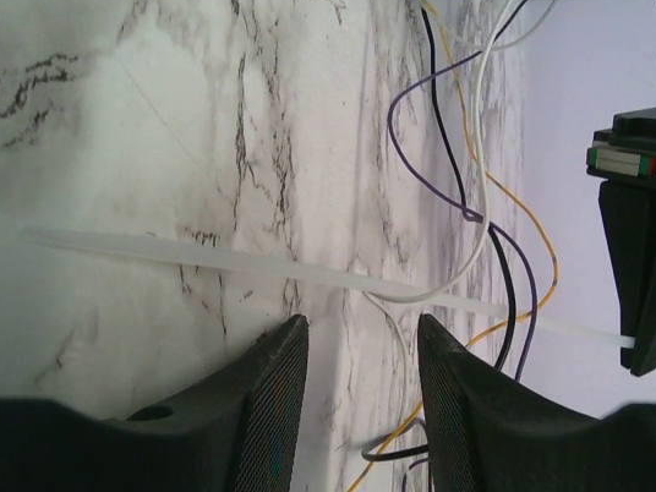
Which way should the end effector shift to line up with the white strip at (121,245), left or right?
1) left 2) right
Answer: 1)
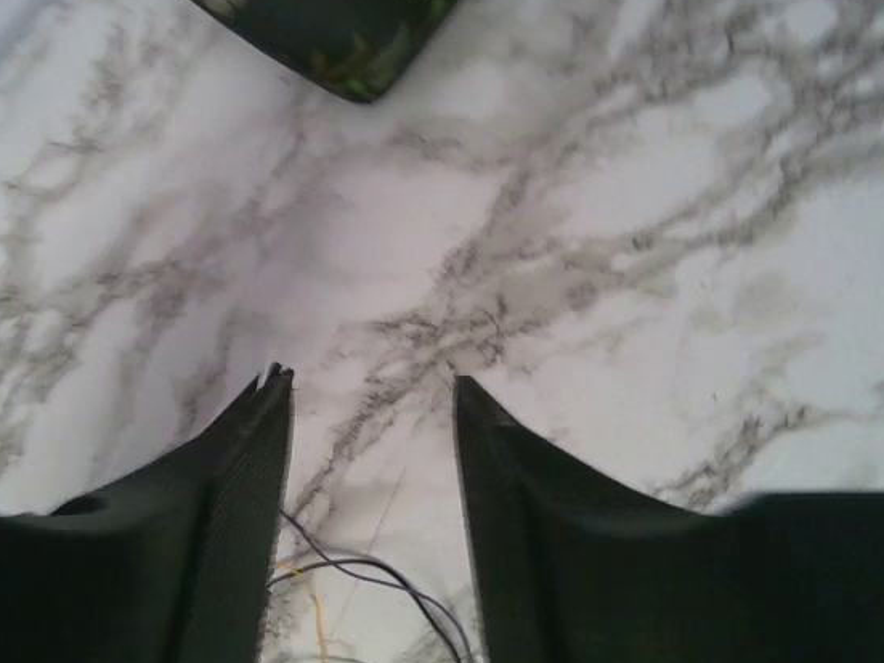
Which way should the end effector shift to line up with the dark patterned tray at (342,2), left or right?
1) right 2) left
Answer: 2)
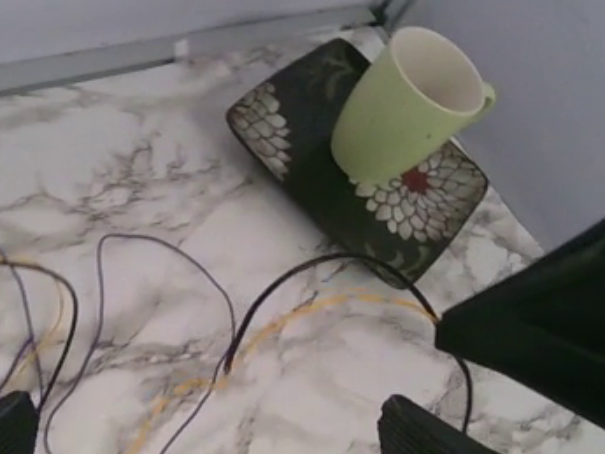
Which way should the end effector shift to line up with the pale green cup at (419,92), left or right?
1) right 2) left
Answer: 1)
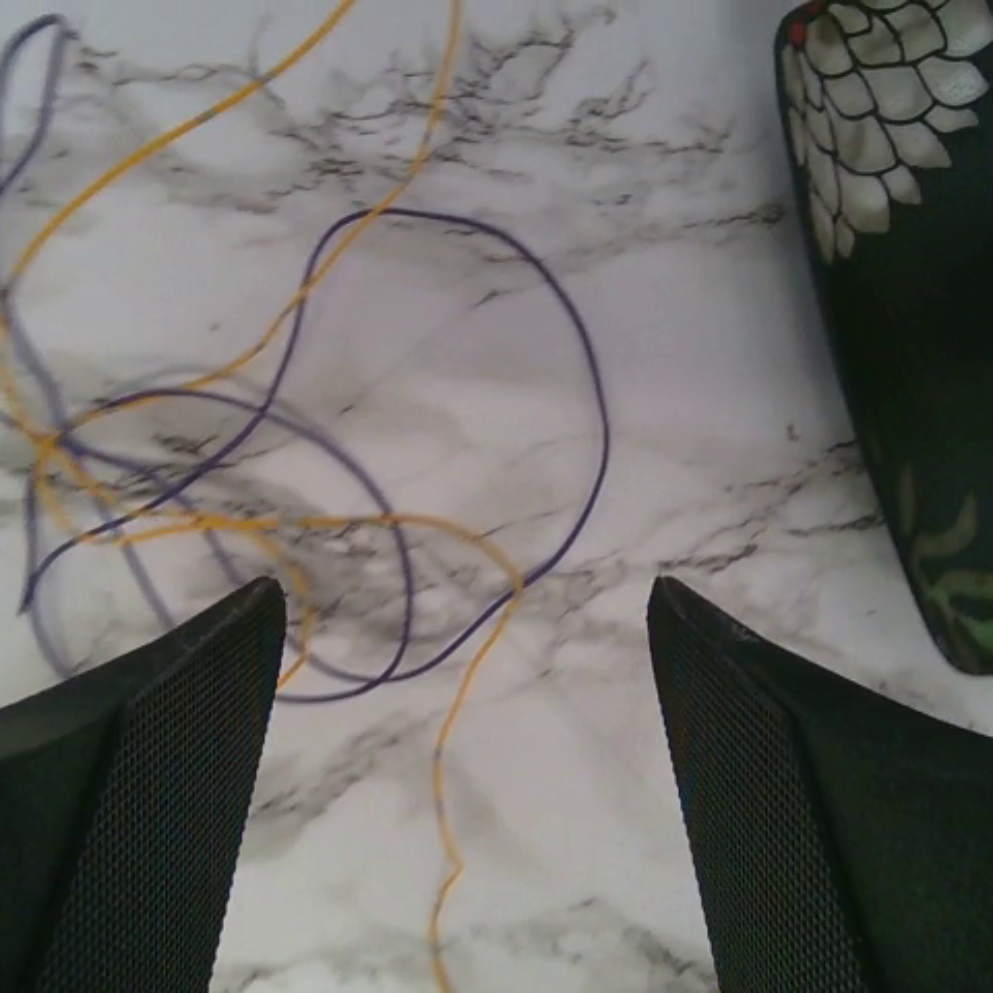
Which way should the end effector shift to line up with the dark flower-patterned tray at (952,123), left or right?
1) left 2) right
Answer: 2)
